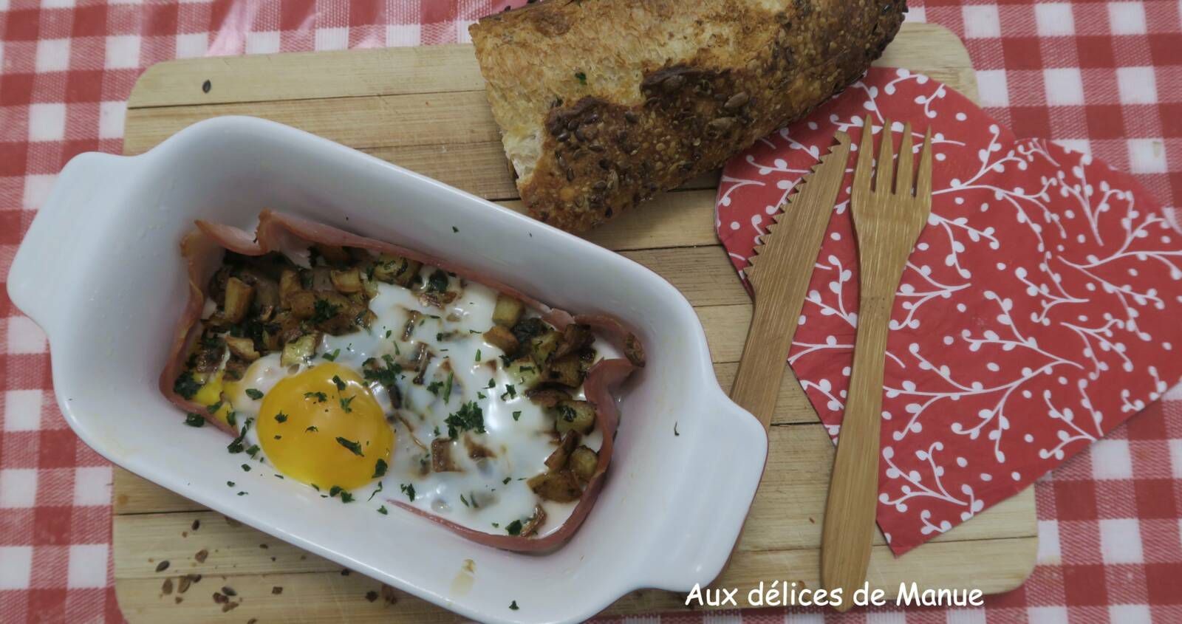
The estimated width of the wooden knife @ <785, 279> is 2.2 cm.
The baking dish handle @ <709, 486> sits 23.9 cm from the camera.
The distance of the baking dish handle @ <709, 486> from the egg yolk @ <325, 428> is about 12.3 cm.
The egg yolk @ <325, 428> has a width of 3.9 cm.
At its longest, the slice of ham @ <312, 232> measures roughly 15.4 cm.
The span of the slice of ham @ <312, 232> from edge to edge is 8.0 cm.
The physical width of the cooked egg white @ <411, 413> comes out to 7.6 cm.
